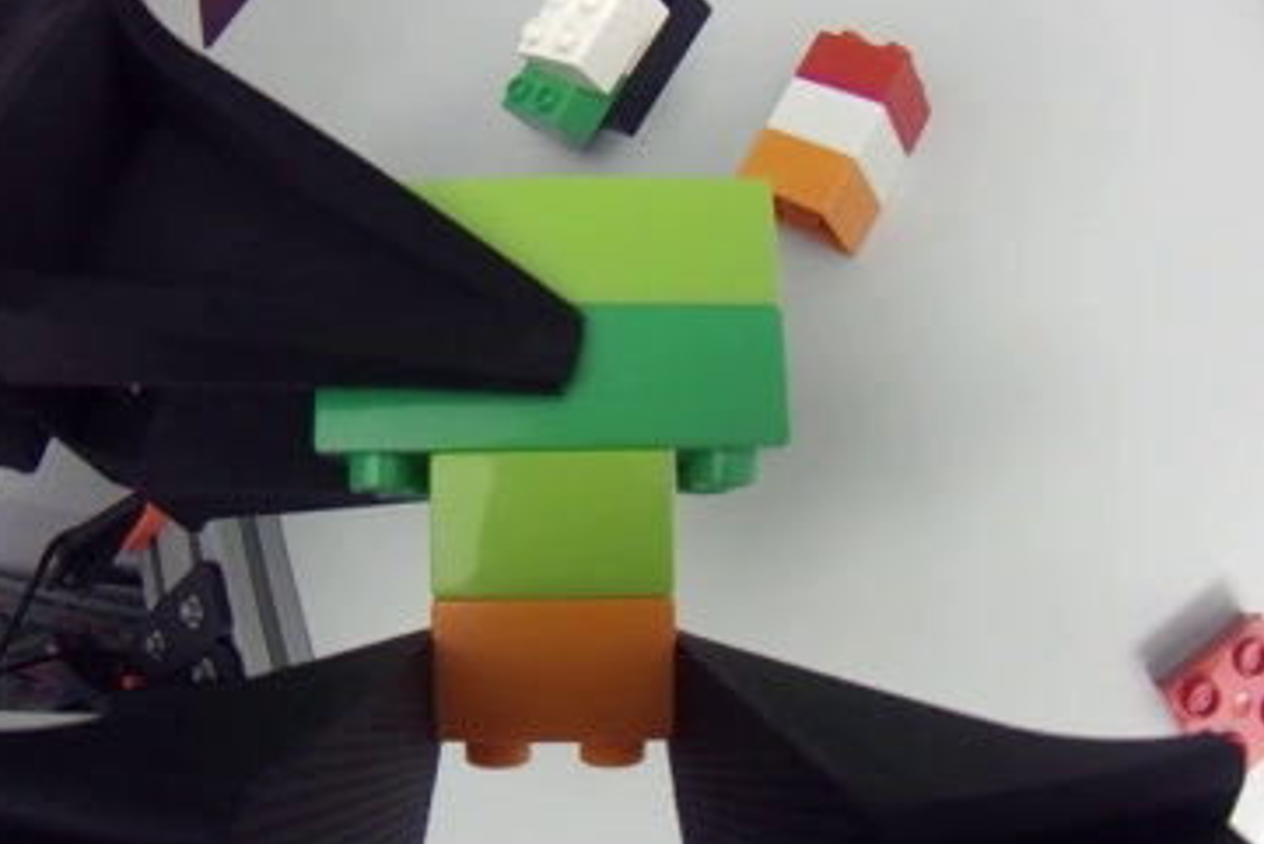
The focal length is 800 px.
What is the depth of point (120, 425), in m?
0.143
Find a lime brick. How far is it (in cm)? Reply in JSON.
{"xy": [632, 239], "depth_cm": 10.4}
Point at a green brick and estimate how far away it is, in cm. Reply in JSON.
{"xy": [551, 520], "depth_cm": 10.1}
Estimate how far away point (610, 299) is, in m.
0.103
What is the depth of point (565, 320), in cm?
9.7
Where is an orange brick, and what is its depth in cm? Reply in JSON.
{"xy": [551, 667], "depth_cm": 10.0}
